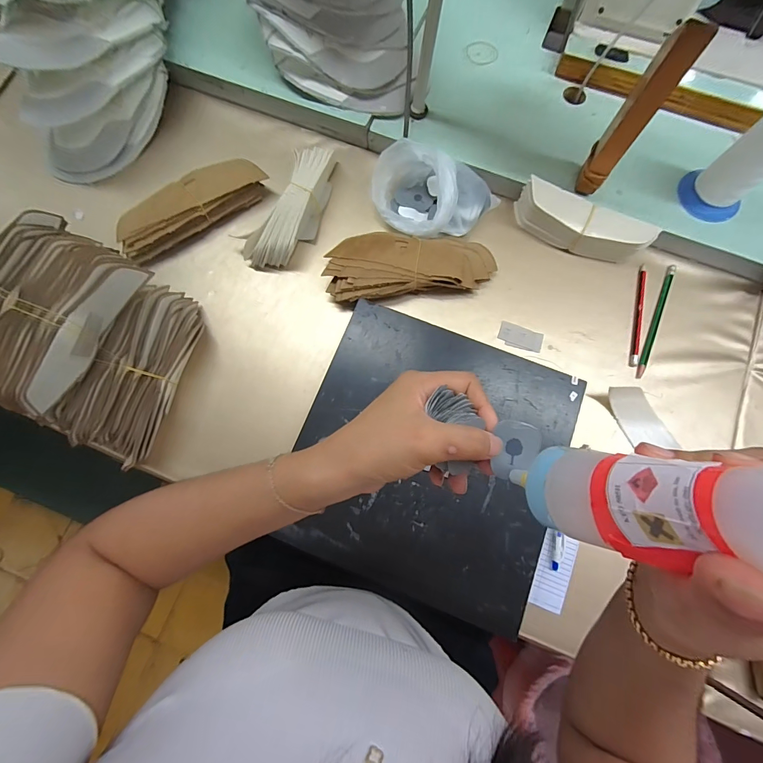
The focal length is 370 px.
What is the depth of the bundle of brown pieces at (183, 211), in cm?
50.5
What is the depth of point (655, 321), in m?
0.486
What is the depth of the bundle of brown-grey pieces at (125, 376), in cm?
44.8
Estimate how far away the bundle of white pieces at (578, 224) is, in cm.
49.2
